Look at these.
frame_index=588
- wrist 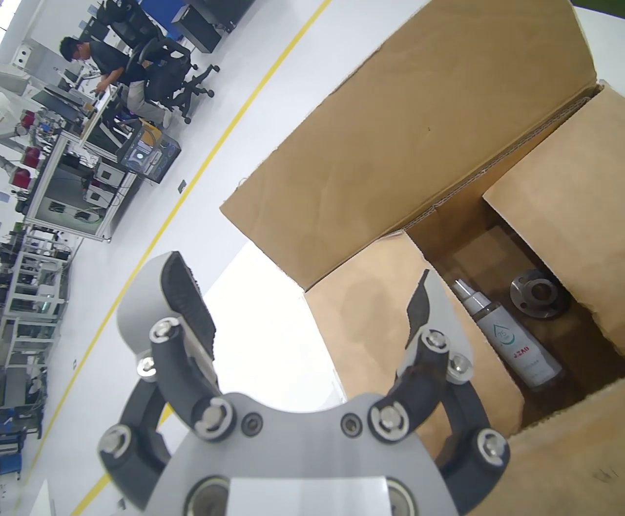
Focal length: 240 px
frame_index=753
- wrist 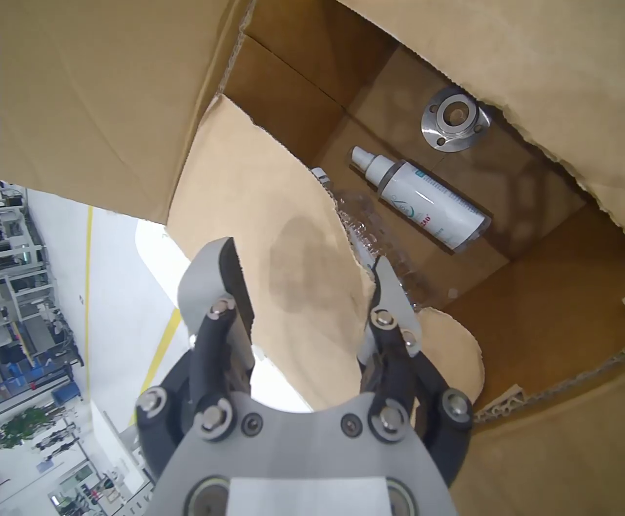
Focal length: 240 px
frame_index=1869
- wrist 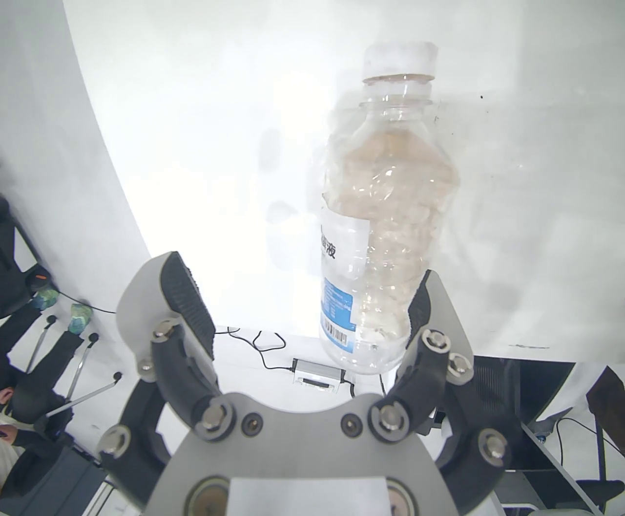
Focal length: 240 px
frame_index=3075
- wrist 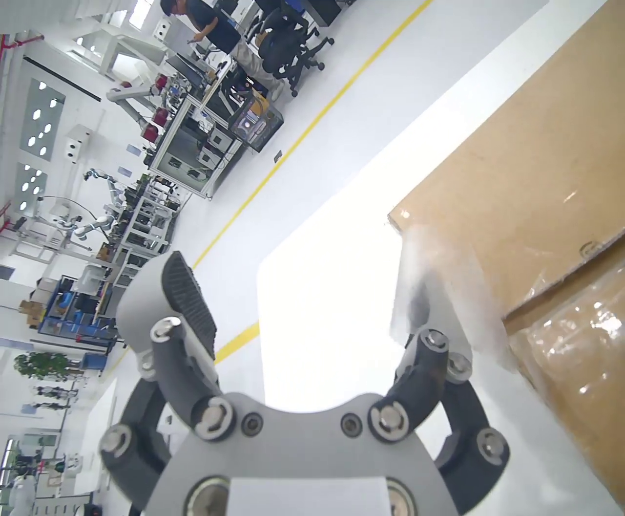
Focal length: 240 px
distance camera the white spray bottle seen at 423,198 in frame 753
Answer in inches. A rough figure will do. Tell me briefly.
It's 9 inches away.
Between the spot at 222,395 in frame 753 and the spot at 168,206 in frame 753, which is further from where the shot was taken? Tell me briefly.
The spot at 168,206 in frame 753 is further away.
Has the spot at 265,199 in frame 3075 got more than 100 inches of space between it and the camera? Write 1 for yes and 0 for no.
0
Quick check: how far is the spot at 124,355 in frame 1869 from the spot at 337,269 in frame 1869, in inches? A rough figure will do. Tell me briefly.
They're about 78 inches apart.
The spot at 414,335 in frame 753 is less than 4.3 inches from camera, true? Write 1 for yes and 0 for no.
1
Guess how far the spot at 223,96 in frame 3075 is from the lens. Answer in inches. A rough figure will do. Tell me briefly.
About 99 inches from the camera.
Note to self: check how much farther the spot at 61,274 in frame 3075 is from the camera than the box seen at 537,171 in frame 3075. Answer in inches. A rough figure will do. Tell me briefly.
The spot at 61,274 in frame 3075 sits 178 inches further back.
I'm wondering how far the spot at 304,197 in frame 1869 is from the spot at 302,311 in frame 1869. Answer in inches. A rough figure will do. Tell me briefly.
About 4 inches.
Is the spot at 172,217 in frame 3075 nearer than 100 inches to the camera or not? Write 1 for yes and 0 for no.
0
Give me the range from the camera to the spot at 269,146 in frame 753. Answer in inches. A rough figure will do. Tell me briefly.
5 inches from the camera.
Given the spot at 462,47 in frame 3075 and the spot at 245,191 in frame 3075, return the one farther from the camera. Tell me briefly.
I'd go with the spot at 245,191 in frame 3075.
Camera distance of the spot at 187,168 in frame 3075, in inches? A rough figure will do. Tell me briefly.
The camera is 128 inches from the spot at 187,168 in frame 3075.
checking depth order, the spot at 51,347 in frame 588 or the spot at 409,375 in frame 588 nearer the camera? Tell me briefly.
The spot at 409,375 in frame 588 is nearer.
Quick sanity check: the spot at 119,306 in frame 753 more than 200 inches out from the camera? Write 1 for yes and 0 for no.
0
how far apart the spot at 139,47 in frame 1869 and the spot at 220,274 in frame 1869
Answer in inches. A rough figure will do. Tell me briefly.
roughly 7 inches
